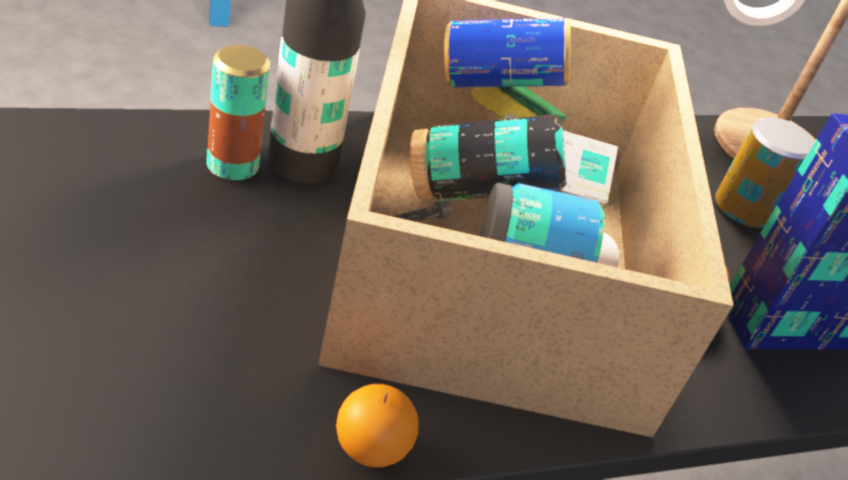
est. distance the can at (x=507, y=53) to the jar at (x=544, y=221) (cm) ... 20.2
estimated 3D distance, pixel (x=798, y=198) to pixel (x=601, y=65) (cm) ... 27.0
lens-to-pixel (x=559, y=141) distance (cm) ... 86.4
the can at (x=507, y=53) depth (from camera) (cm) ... 91.2
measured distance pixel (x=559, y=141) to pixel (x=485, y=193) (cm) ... 8.6
